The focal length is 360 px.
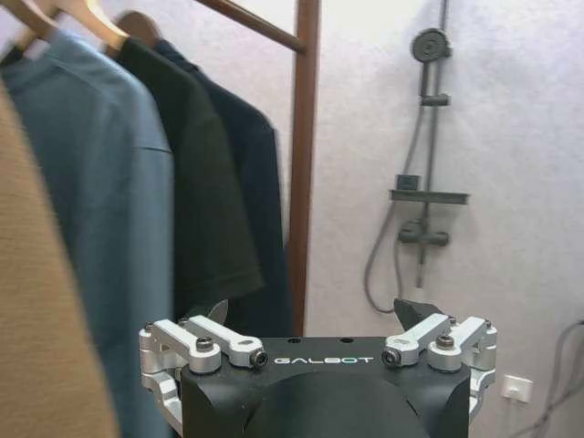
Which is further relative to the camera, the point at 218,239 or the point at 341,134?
the point at 341,134

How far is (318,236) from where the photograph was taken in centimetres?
158.9

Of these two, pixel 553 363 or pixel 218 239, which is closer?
pixel 218 239

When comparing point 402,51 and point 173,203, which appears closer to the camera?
point 173,203

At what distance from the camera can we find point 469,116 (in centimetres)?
136.2

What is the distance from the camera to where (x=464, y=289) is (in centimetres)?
141.2

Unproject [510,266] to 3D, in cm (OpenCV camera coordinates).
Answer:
(81.9, 16.3, 135.2)

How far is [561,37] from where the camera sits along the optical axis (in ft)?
4.102

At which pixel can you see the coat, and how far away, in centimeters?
[197,182], 29.4 centimeters

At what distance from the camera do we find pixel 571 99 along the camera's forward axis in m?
1.253

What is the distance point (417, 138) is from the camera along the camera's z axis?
142.1cm

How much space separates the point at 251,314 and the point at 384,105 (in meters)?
1.314

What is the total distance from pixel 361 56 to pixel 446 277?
967mm

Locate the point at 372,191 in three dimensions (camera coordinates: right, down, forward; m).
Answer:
(0.327, -0.137, 1.498)

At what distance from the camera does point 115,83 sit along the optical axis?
27.3cm

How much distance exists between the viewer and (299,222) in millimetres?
765

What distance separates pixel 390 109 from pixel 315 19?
83.0 cm

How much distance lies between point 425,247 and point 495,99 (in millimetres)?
608
